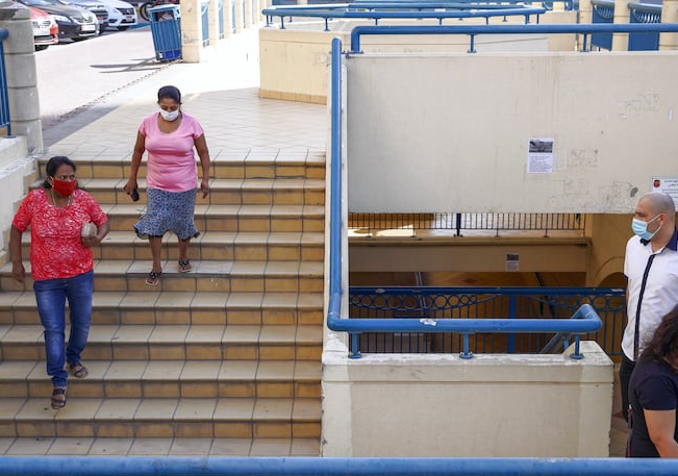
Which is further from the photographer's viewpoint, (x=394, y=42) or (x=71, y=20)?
(x=71, y=20)

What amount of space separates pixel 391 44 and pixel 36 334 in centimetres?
874

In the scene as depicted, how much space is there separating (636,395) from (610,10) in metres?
12.0

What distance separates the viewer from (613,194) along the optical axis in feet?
29.1

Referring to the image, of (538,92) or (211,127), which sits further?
(211,127)

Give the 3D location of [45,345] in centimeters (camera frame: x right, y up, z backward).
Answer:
(-226, -83, -691)

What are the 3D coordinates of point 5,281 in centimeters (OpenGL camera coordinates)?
(-285, -37, -769)

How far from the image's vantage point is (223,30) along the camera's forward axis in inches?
921

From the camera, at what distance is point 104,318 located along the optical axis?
7.40 m

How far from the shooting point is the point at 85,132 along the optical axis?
1056 centimetres

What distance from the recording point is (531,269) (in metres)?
15.4

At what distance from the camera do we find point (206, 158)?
722 cm

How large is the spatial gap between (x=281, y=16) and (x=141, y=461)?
10.9 meters

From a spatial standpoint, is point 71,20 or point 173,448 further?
point 71,20

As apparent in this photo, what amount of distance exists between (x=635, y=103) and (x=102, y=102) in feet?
26.1

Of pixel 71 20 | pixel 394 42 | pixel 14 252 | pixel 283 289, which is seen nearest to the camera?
pixel 14 252

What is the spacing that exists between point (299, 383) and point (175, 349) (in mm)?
1064

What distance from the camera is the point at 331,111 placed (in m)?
7.63

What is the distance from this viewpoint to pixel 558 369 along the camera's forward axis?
5.81 meters

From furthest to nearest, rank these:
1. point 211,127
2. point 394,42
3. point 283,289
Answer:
1. point 394,42
2. point 211,127
3. point 283,289

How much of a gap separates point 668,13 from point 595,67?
10.5 ft

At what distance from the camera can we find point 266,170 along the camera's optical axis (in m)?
8.79

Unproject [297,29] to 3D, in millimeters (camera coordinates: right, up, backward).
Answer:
(-649, 3249, -14011)
